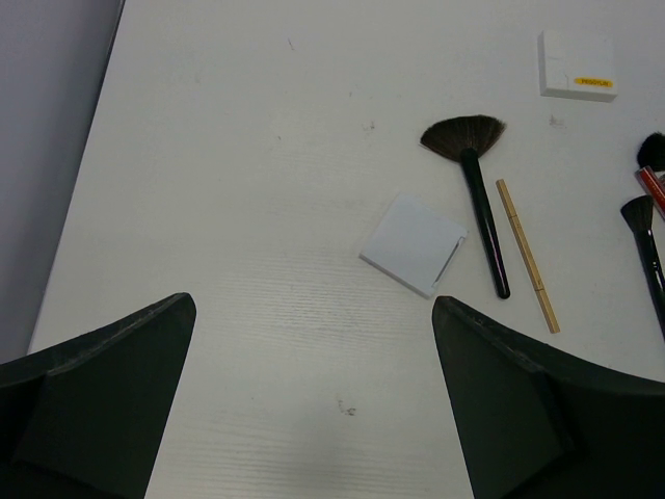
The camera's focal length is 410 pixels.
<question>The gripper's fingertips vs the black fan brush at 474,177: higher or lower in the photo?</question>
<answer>lower</answer>
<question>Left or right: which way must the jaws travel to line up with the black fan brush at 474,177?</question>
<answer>right</answer>
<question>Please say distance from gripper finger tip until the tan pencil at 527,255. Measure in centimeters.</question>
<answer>29.6 centimeters</answer>
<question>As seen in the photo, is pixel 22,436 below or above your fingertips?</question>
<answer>below</answer>
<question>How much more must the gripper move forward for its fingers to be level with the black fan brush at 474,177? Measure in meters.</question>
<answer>0.224 meters</answer>
